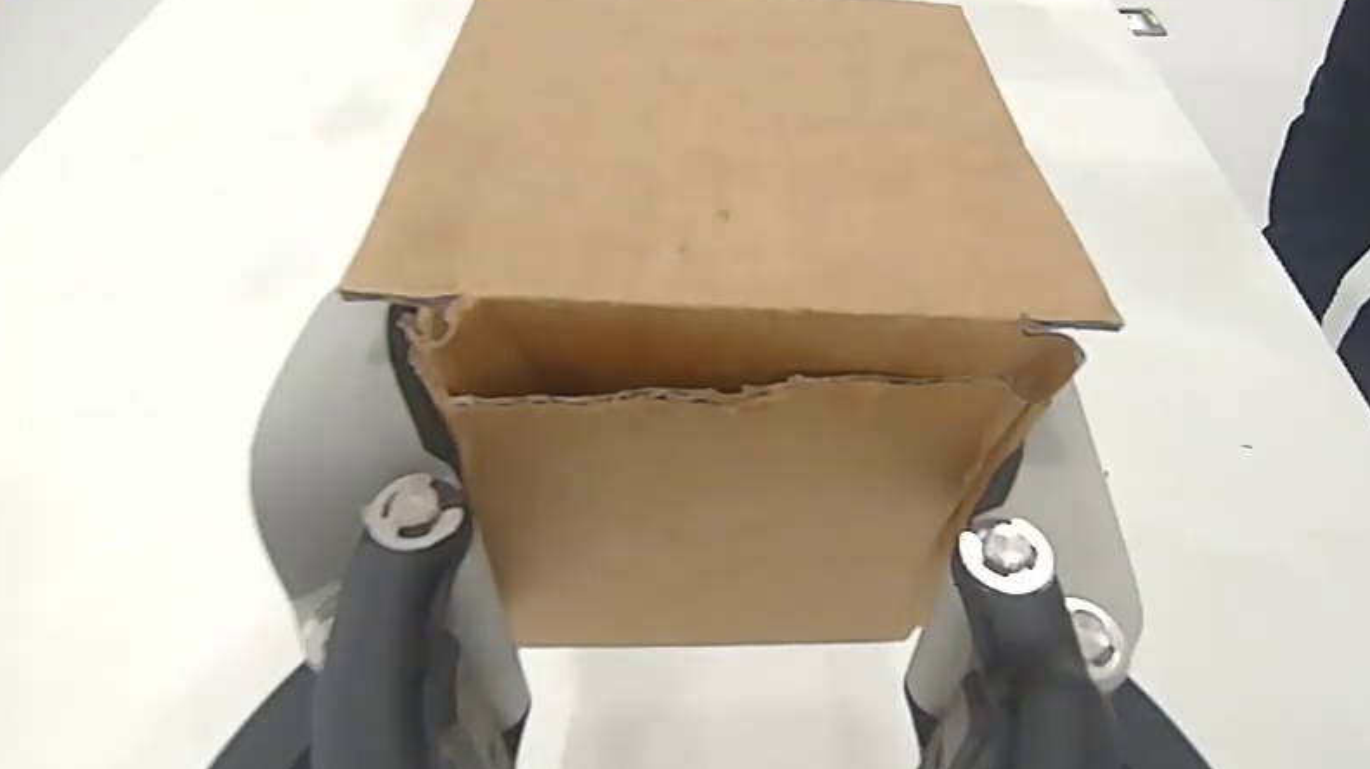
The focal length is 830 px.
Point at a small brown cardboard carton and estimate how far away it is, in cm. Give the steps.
Position in the image: (743, 274)
Endpoints: (422, 306), (1071, 340)
Size in the image = sqrt((1071 - 422)^2 + (340 - 306)^2) = 650 px
Physical size: about 7.0 cm
Distance = focal length * physical size / size in the image = 830 * 7.0 / 650 = 8.9 cm
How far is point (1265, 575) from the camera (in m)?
0.254
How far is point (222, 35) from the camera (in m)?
0.481
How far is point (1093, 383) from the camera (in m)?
0.306
